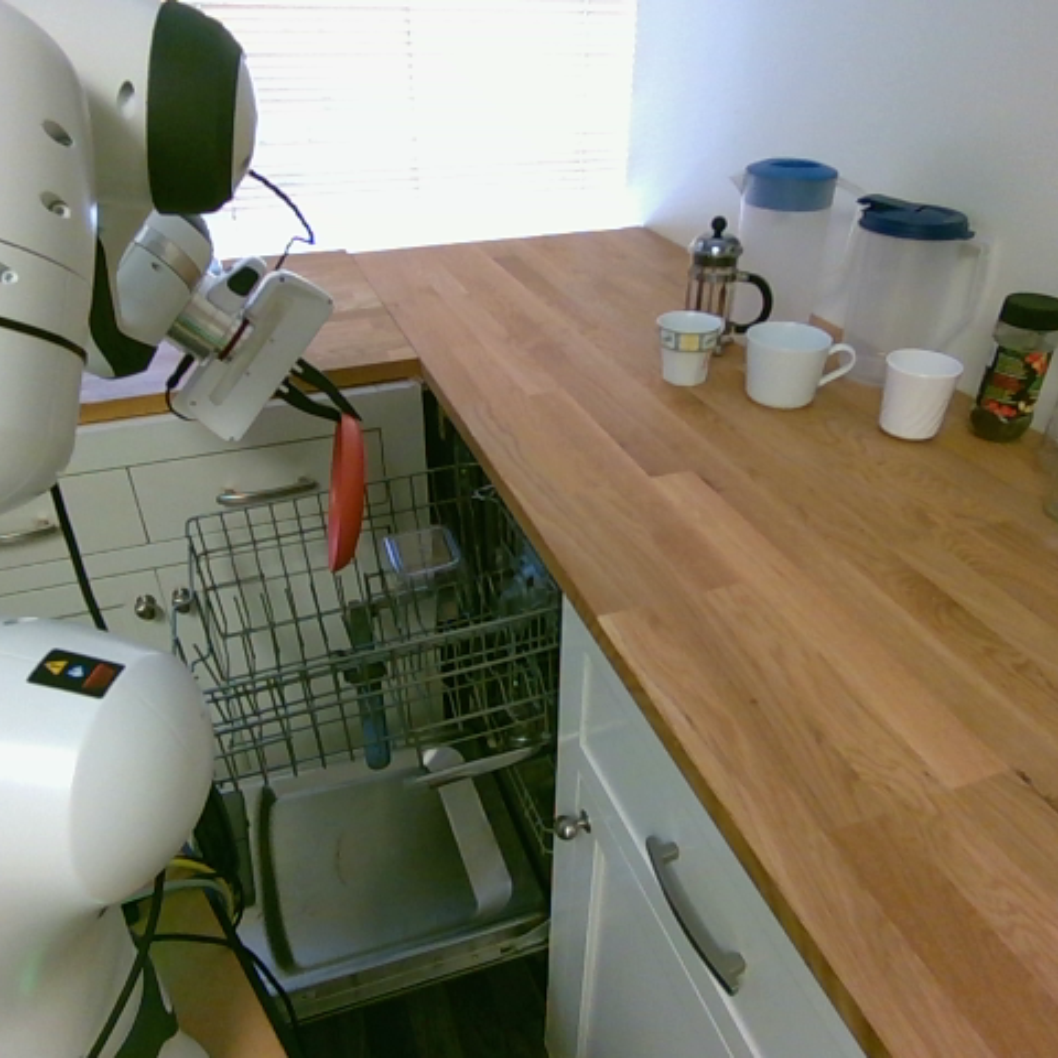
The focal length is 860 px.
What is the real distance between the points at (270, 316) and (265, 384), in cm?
7.5
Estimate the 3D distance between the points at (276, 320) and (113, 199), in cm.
32.8
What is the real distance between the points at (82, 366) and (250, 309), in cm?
19.2
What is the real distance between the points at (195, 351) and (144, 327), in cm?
12.9
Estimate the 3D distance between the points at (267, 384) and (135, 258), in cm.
21.4
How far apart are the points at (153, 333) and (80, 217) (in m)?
0.19
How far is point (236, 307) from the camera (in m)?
0.90
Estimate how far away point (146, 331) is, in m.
0.78
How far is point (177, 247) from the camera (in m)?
0.78
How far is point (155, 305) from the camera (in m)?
0.78
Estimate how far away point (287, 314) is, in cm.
93.5
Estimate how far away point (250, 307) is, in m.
0.91
